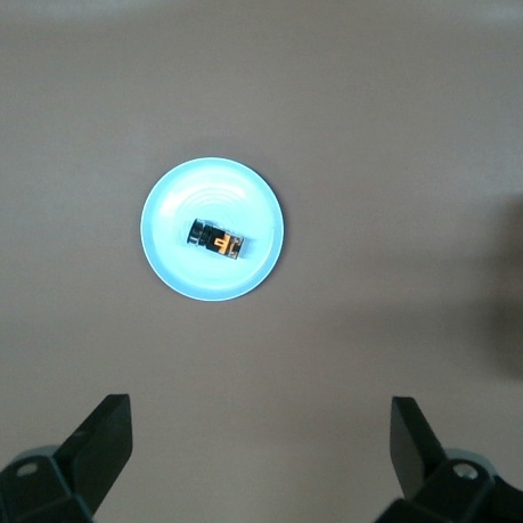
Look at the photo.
<question>So how far away from us is the light blue plate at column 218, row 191 in this picture?</question>
<answer>approximately 577 millimeters</answer>
<question>Horizontal and vertical move so the jaws point at the light blue plate?</question>
<answer>82 millimeters to the left, 107 millimeters up</answer>
